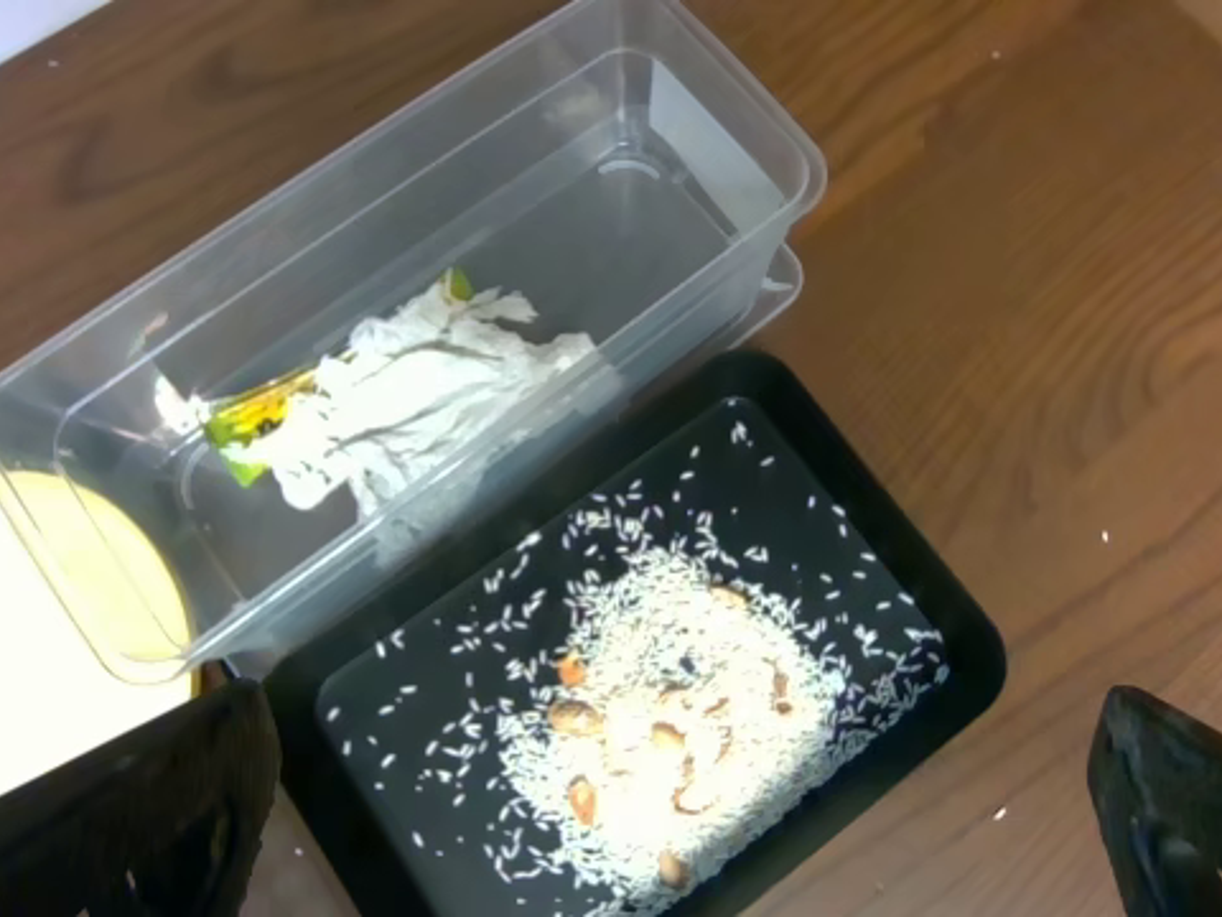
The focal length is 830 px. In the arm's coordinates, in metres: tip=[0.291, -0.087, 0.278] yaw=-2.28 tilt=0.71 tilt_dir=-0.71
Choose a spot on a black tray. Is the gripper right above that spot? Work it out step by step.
Black tray: pixel (365, 816)
Where the gripper would land: (675, 712)
Gap right in the picture ≈ -0.135 m
Gap up in the picture ≈ -0.045 m
Picture right, in the arm's axes = (cos(yaw), sin(yaw)) = (cos(-2.28), sin(-2.28)) = (-0.651, -0.759)
Picture up, in the arm's axes = (-sin(yaw), cos(yaw)) = (0.759, -0.651)
Move = gap right × picture right + gap up × picture up = -0.135 × (-0.651, -0.759) + (-0.045) × (0.759, -0.651) = (0.054, 0.132) m
Target = tip + move = (0.291, -0.087) + (0.054, 0.132) = (0.345, 0.045) m
Length of the move = √(0.054² + 0.132²) = 0.143 m
Lined up (within 0.02 m)? 0.143 ≥ 0.02, so no
